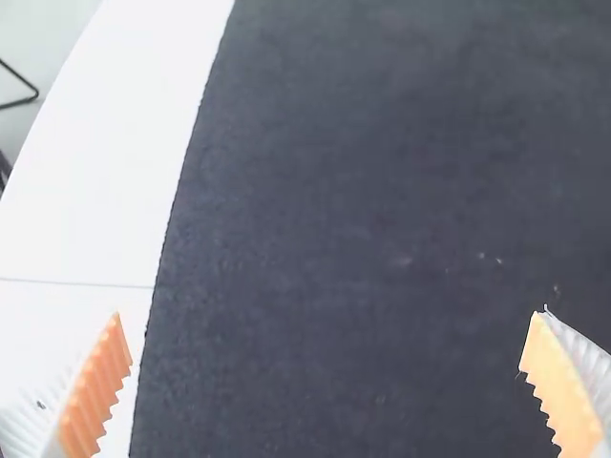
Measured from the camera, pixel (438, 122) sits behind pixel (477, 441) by 17.3 cm.
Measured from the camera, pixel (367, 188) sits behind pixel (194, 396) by 10.0 cm.
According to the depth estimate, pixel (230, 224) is 47.8 cm from the camera.
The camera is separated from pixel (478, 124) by 53.2 cm.
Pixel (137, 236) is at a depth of 49.3 cm.
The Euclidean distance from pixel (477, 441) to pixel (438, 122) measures 32.7 cm.
